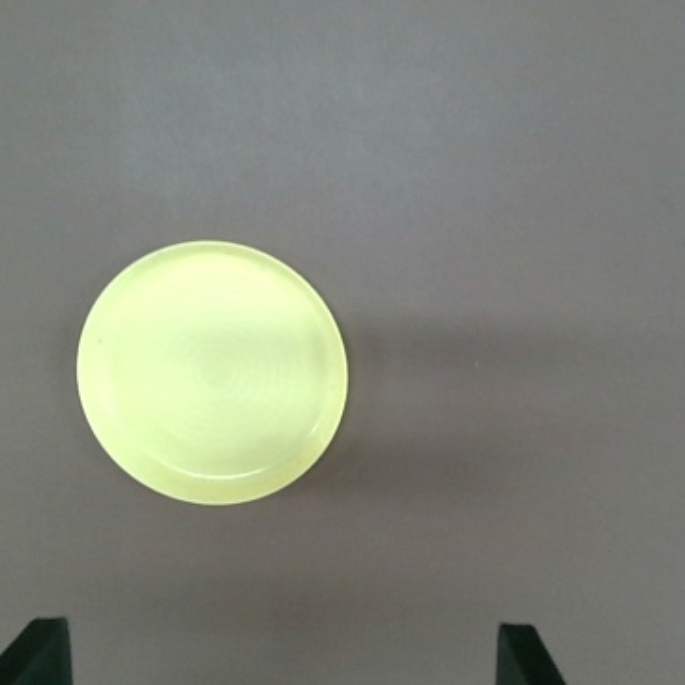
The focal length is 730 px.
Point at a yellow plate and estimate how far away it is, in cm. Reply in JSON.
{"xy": [212, 373], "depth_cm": 51.3}
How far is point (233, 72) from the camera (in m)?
0.47
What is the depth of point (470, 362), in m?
0.52
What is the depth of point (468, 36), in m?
0.47
